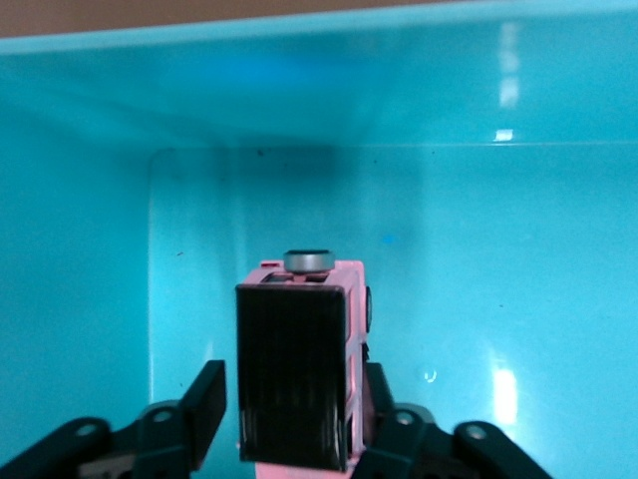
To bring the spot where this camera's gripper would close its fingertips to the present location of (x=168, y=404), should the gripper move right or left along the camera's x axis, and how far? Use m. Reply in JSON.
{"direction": "left", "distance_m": 0.038}

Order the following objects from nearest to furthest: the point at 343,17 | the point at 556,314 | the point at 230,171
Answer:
the point at 343,17 → the point at 556,314 → the point at 230,171

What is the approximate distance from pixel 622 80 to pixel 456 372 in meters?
0.134

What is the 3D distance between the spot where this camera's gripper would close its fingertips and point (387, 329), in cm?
5.3

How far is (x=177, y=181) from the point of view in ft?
0.681

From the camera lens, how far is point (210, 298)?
0.207m

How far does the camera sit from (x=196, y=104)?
145mm

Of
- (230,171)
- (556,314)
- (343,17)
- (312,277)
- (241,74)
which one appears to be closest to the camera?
(343,17)

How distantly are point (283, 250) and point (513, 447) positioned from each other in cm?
13.0

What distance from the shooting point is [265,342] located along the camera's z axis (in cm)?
13.1

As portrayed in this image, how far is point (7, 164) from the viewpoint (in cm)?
14.3

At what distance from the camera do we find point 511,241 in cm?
17.7

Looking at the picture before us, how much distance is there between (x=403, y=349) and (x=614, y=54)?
0.460 ft

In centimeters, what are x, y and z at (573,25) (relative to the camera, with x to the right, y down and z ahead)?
(5.7, -4.9, 8.7)

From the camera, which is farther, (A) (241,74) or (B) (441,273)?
(B) (441,273)

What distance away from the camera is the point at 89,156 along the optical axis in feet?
0.577

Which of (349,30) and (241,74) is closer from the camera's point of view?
(349,30)

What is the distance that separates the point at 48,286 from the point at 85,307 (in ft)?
0.071

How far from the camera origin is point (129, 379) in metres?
0.201

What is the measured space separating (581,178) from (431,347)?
0.103m

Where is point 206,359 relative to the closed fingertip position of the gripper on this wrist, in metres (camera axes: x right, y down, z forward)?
(-0.052, 0.005, 0.046)

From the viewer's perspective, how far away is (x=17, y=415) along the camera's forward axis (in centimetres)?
14.7

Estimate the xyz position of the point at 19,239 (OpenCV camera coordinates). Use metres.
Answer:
(-0.116, 0.000, 0.147)

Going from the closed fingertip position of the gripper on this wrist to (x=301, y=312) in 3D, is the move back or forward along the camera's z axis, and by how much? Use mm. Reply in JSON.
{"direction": "back", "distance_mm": 36}

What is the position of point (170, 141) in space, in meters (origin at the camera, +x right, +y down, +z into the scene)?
(-0.076, -0.051, 0.195)

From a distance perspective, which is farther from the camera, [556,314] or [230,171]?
[230,171]

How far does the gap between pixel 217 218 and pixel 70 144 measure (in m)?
0.073
